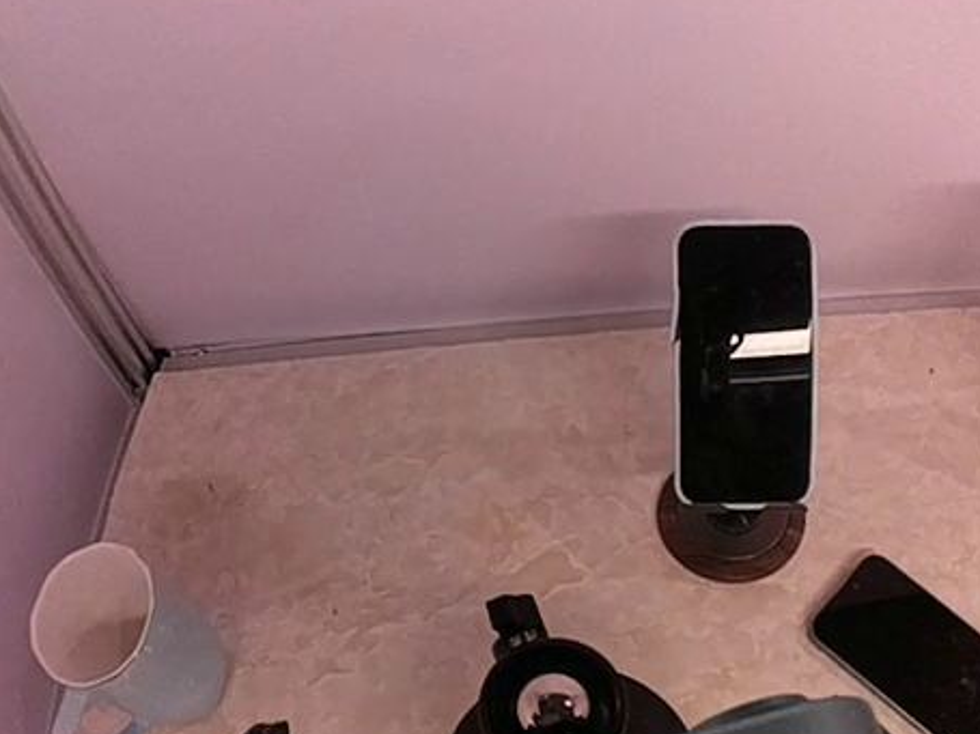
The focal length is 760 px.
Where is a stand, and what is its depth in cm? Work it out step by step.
Location: (724, 545)
Opposite edges: (657, 520), (794, 550)
Size in the image = √((794 − 657)² + (550 − 520)²) = 140 px
Physical size ≈ 8.7 cm
Depth = focal length × physical size ÷ size in the image = 760 × 8.7 ÷ 140 = 47.2 cm
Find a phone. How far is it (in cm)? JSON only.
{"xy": [882, 627], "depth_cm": 39.8}
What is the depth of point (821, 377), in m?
0.53
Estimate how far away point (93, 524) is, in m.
0.55
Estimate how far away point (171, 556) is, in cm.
47.8
